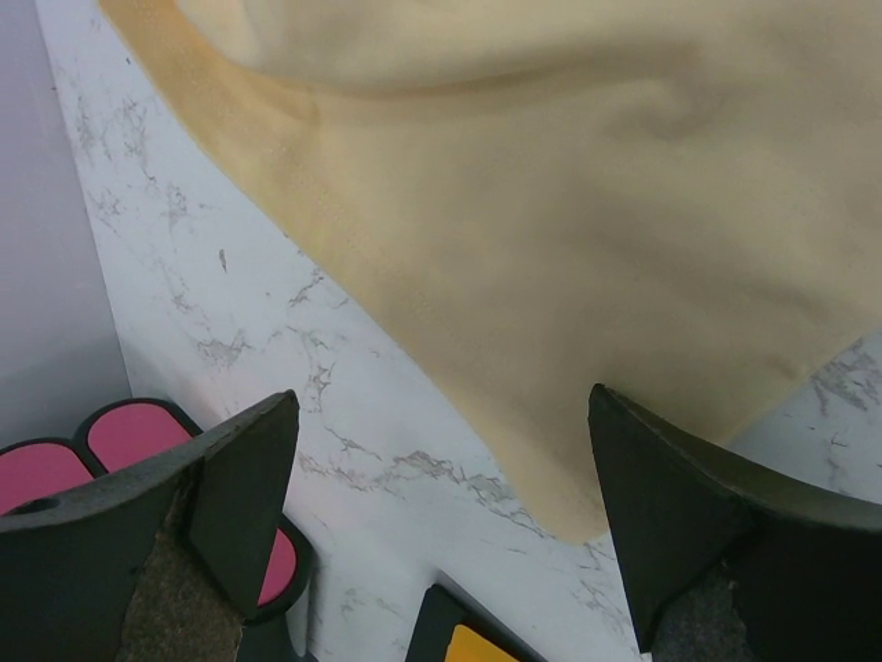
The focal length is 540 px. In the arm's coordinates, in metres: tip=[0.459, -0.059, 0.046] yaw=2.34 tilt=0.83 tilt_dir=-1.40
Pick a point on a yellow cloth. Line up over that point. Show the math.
Yellow cloth: at (568, 193)
Spot straight below the gripper: (507, 361)
Error right in the picture ≈ 0.016 m
Error up in the picture ≈ 0.054 m
Picture right, in the arm's axes = (cos(yaw), sin(yaw)) = (cos(2.34), sin(2.34)) = (-0.696, 0.718)
Picture up, in the arm's axes = (-sin(yaw), cos(yaw)) = (-0.718, -0.696)
Move = error right × picture right + error up × picture up = 0.016 × (-0.696, 0.718) + 0.054 × (-0.718, -0.696) = (-0.050, -0.026) m
Target = tip + move = (0.459, -0.059) + (-0.050, -0.026) = (0.409, -0.085) m
Distance to move = √((-0.050)² + (-0.026)²) = 0.056 m
Lined up to begin with (within 0.02 m)? 0.056 ≥ 0.02, so no
